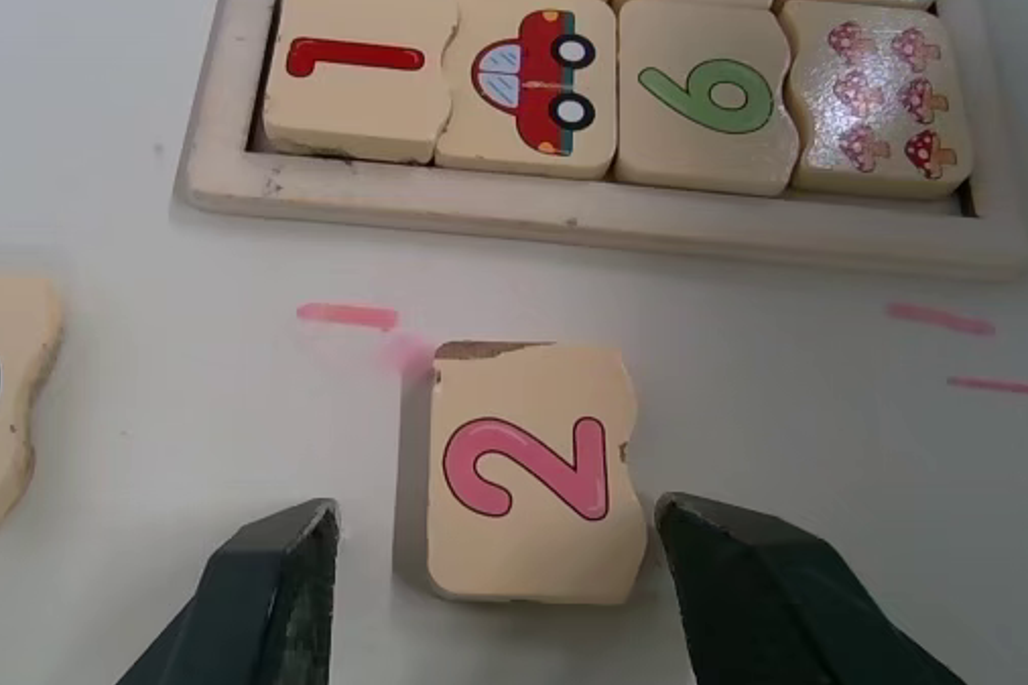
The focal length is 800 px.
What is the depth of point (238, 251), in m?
0.12
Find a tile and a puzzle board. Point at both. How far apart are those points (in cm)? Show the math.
Tile: at (356, 90), depth: about 12.2 cm
Puzzle board: at (970, 236), depth: about 12.3 cm
Offset across the image: about 9.8 cm
Depth offset = 12.3 - 12.2 = 0.1 cm
Distance = sqrt(offset across the image^2 + depth offset^2) = sqrt(9.8^2 + 0.1^2) = 9.8 cm
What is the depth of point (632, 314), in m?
0.12
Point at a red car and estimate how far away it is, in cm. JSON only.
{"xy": [523, 76], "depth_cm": 12.5}
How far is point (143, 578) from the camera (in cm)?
10.0
